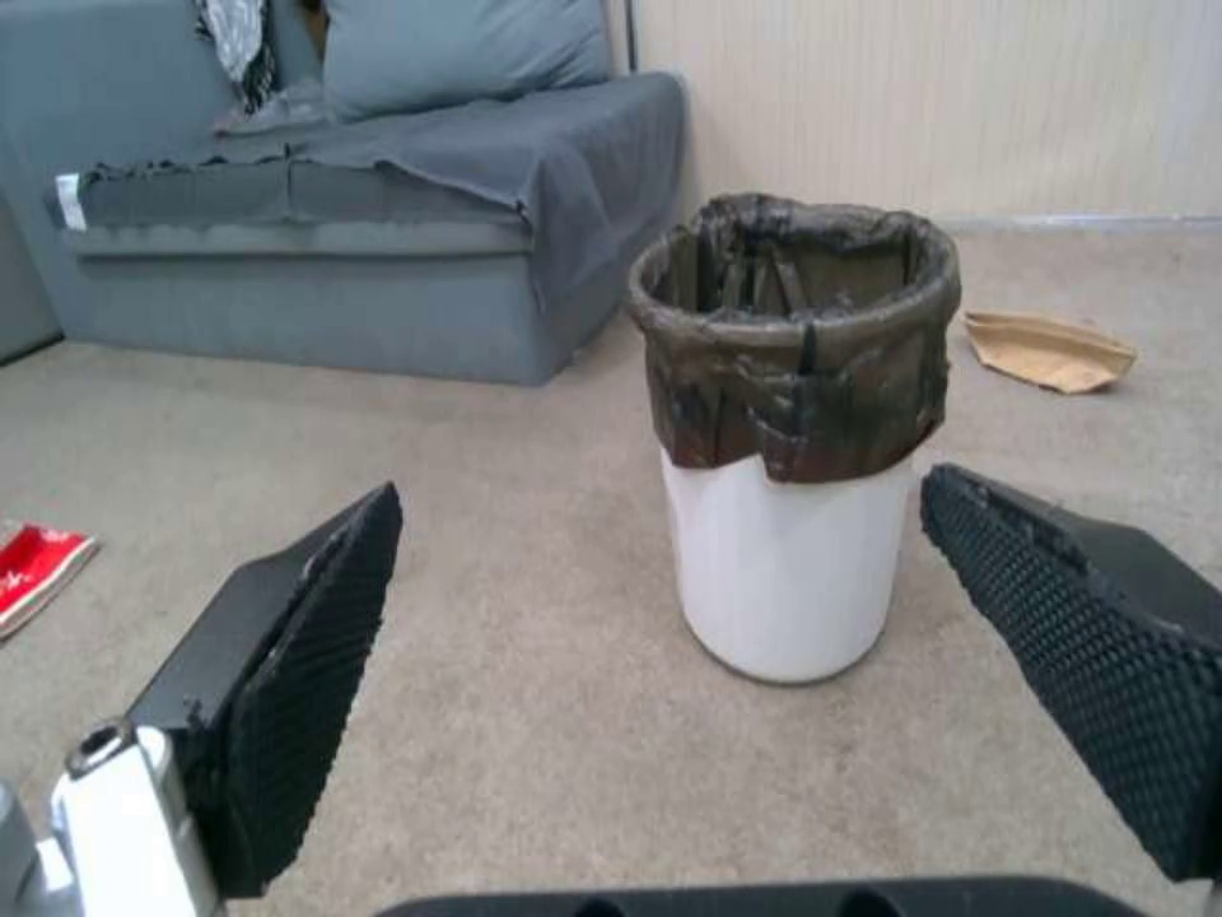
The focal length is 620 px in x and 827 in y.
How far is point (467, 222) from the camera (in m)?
0.930
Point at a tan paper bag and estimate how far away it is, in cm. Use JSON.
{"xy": [1046, 349], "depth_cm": 86.5}
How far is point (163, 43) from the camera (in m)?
1.527
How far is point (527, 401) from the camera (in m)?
0.984
